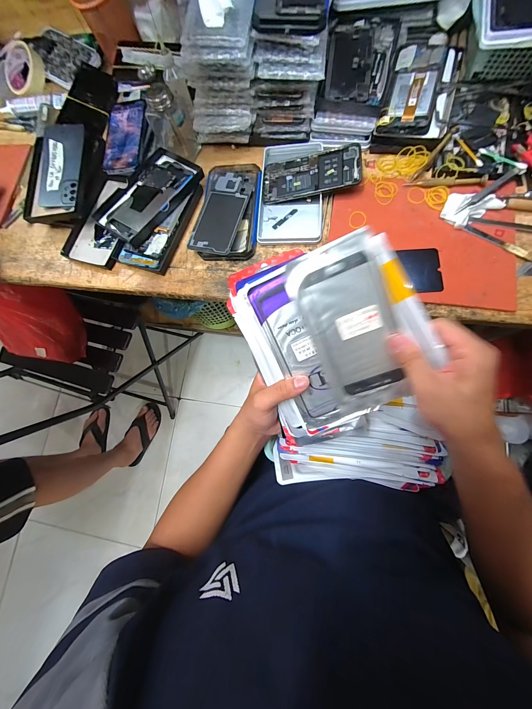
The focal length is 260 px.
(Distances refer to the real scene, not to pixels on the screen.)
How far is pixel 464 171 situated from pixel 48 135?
0.68 metres

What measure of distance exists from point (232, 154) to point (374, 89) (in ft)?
0.77

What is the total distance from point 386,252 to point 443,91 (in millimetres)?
351

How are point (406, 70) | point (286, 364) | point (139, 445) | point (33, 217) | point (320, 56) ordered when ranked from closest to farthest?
point (286, 364), point (320, 56), point (406, 70), point (33, 217), point (139, 445)

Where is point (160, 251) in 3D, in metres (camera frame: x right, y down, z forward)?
(-0.166, -0.162, 0.403)

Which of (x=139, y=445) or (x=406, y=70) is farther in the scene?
(x=139, y=445)

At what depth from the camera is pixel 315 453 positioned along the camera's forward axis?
1.203 ft

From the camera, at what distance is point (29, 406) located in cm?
131.2

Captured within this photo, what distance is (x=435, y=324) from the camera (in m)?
0.25

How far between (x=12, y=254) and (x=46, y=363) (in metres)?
0.36

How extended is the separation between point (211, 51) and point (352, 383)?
45.2 centimetres

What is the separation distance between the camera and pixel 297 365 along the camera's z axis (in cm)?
30.3

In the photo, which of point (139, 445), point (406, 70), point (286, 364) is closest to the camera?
point (286, 364)

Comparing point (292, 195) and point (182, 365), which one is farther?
point (182, 365)

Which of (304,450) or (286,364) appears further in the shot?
(304,450)

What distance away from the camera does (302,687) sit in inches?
6.49

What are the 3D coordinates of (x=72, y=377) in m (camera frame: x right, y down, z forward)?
(-0.511, 0.061, 0.676)

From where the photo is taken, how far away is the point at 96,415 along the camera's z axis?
107.8 cm

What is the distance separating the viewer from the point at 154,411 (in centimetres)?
106.3

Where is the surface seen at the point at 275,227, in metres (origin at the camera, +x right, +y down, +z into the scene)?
(0.015, -0.206, 0.414)

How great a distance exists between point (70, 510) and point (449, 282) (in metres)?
1.40

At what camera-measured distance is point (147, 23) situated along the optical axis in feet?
1.48

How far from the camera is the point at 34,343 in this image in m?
0.61
